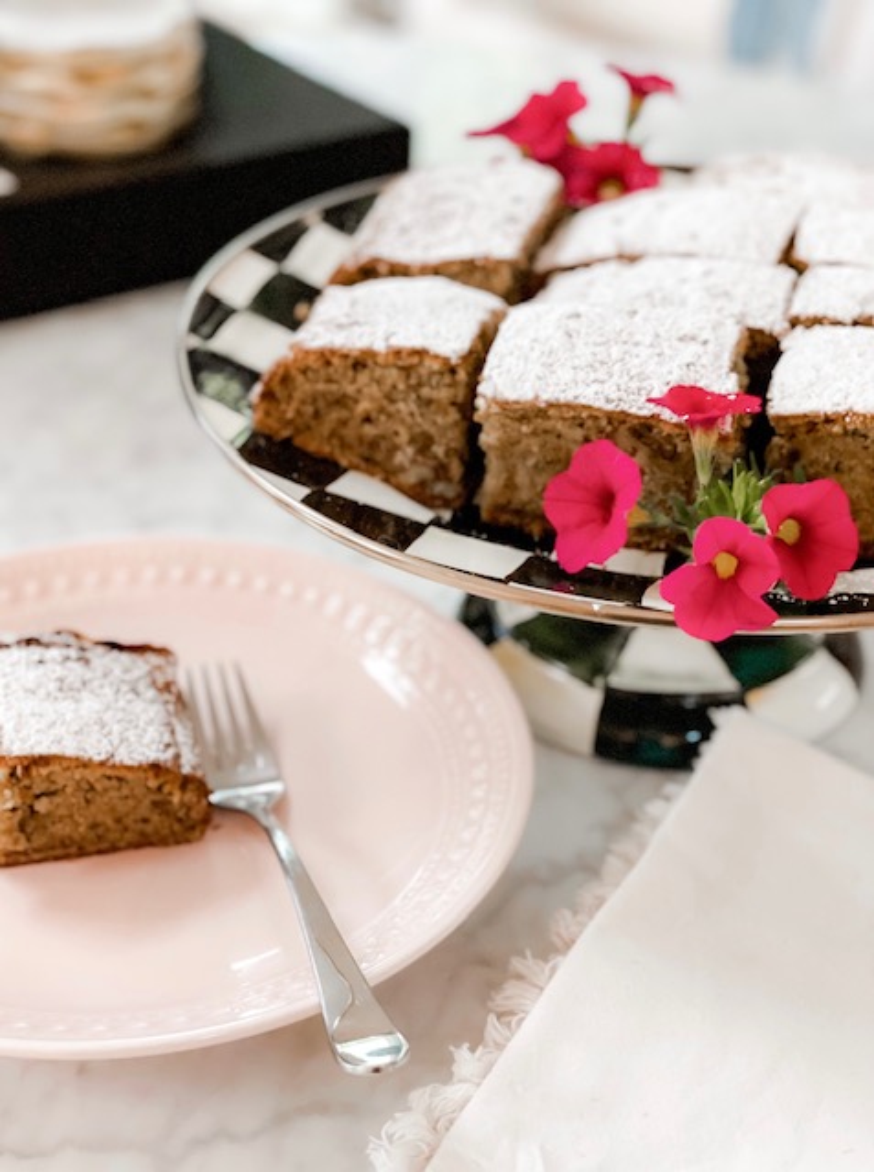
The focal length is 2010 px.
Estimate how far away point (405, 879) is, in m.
0.666
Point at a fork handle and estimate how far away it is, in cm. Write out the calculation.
Location: (338, 973)
Opposite edges: (266, 810), (380, 1072)
Size in pixels = sqrt((380 - 266)^2 + (1072 - 810)^2) = 286 px
Real size: about 8.7 cm
Depth = focal length * real size / size in pixels = 2010 * 8.7 / 286 = 61.1 cm
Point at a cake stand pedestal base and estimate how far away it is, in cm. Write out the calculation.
Location: (662, 680)
Opposite edges: (501, 665), (856, 694)
Size in pixels = sqrt((856 - 501)^2 + (694 - 665)^2) = 356 px
Real size: about 13.7 cm
Depth = focal length * real size / size in pixels = 2010 * 13.7 / 356 = 77.4 cm
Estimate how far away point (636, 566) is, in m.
0.700
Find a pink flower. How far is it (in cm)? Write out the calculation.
Location: (592, 504)
Opposite edges: (570, 572), (611, 442)
Size in pixels = sqrt((611 - 570)^2 + (572 - 442)^2) = 136 px
Real size: about 4.6 cm
Depth = focal length * real size / size in pixels = 2010 * 4.6 / 136 = 68.0 cm
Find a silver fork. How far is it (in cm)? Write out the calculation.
Location: (255, 797)
Opposite edges: (200, 669), (380, 1068)
Size in pixels = sqrt((380 - 200)^2 + (1068 - 669)^2) = 438 px
Real size: about 15.1 cm
Depth = focal length * real size / size in pixels = 2010 * 15.1 / 438 = 69.3 cm
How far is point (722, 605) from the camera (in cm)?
64.6
